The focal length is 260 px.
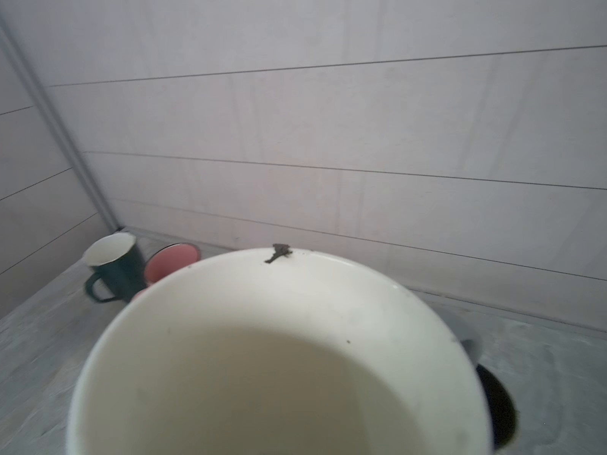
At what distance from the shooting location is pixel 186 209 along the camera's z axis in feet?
1.930

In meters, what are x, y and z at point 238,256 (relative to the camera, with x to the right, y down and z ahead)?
(-0.023, 0.010, 0.087)

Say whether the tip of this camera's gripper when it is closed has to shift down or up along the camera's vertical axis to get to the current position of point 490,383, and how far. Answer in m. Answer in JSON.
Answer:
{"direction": "down", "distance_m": 0.088}

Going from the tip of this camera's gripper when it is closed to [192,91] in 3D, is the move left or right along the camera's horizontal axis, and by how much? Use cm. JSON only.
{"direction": "left", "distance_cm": 17.9}

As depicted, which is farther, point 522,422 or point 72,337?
point 72,337

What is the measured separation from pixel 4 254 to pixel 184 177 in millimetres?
419

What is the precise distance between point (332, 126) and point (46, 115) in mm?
633

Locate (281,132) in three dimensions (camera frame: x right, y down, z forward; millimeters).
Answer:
(-39, -143, 422)

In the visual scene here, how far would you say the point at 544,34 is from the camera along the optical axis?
28.8 centimetres

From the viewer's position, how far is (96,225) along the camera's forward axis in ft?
2.171

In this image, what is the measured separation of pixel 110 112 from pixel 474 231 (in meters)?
0.697

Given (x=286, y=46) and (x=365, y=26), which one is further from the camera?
(x=286, y=46)

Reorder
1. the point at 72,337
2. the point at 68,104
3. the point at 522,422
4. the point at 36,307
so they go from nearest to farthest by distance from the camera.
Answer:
the point at 522,422, the point at 72,337, the point at 36,307, the point at 68,104

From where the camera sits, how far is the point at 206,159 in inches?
19.53

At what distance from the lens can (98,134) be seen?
544 mm

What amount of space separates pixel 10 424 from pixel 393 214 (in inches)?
25.31

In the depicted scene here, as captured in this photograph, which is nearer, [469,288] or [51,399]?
[51,399]

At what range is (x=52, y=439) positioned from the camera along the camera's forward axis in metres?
0.291

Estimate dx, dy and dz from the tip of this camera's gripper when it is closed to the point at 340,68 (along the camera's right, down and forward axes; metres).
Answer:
(0.056, -0.249, 0.260)

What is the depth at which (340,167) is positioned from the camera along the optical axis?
0.425 meters

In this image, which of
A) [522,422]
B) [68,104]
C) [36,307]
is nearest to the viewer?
[522,422]

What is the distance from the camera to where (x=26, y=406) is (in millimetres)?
322

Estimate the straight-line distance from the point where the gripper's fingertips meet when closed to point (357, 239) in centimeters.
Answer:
41.4

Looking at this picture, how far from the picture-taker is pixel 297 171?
1.482 feet

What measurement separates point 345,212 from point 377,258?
10.7cm

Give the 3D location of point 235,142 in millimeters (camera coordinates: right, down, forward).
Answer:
(-124, -141, 456)

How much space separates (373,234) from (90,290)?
0.486m
